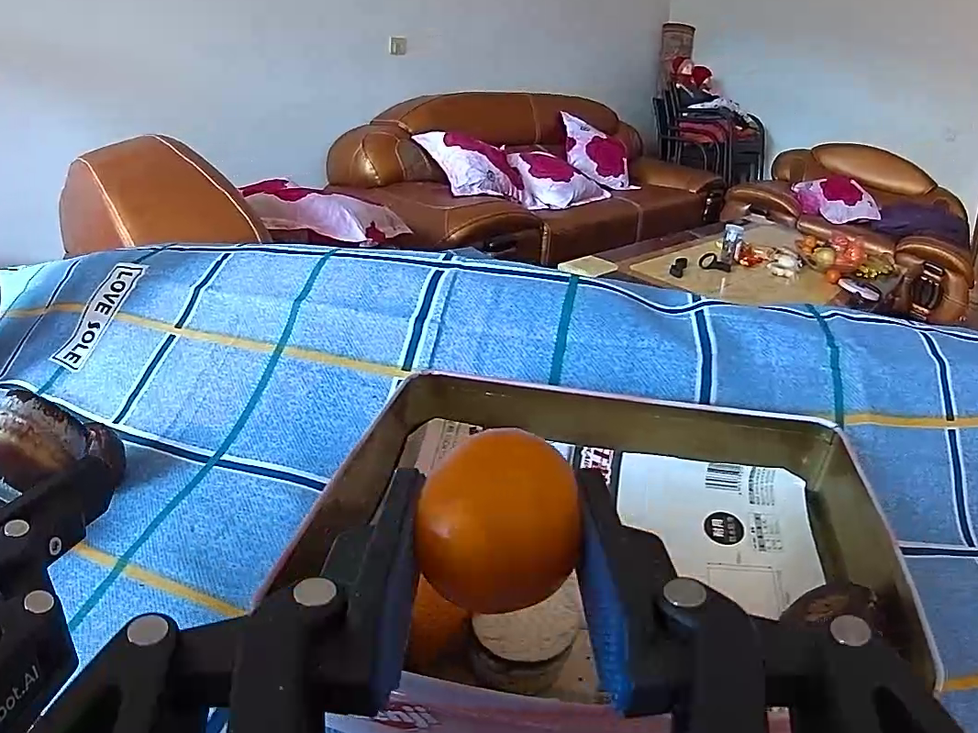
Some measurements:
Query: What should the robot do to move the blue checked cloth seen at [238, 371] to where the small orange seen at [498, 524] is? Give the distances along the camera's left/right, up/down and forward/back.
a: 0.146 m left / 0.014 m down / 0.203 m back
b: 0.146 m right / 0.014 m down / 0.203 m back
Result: b
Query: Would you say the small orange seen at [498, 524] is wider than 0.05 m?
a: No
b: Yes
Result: a
